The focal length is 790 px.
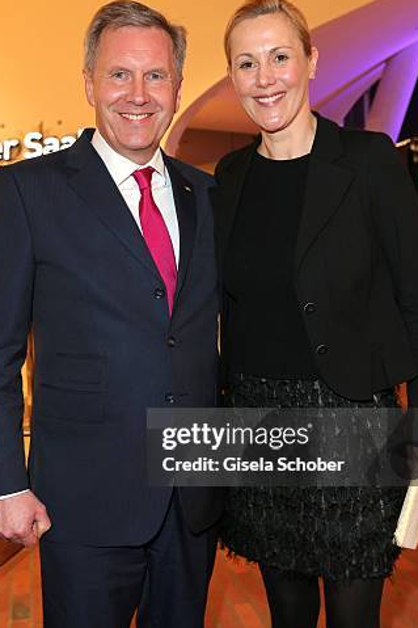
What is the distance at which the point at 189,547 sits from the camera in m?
1.90

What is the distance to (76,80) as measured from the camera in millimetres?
8958

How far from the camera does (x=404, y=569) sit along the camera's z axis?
156 inches

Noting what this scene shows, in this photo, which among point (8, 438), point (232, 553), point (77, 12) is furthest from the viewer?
point (77, 12)

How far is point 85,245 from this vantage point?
178 cm

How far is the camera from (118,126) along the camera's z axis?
187 cm

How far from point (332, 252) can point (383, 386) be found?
35 cm

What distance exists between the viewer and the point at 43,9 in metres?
8.90

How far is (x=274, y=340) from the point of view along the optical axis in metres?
1.92

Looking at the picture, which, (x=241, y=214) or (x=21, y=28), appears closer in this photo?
(x=241, y=214)

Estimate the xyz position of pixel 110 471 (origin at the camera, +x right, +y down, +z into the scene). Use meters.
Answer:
(-0.23, 0.36, 1.81)

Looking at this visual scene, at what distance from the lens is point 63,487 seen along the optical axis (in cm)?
182

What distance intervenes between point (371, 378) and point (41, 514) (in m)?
0.83

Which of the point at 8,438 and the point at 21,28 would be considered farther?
the point at 21,28

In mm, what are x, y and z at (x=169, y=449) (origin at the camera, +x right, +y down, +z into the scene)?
(-92, 314, 1841)

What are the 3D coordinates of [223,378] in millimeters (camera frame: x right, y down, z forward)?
(37, 166, 2041)

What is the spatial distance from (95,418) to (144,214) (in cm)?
49

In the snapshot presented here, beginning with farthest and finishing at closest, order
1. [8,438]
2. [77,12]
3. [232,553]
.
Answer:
[77,12] > [232,553] > [8,438]

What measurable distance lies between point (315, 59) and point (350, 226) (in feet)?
1.57

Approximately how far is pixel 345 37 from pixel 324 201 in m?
9.04

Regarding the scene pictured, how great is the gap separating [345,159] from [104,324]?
715 millimetres

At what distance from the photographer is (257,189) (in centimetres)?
204

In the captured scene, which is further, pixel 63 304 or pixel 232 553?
pixel 232 553
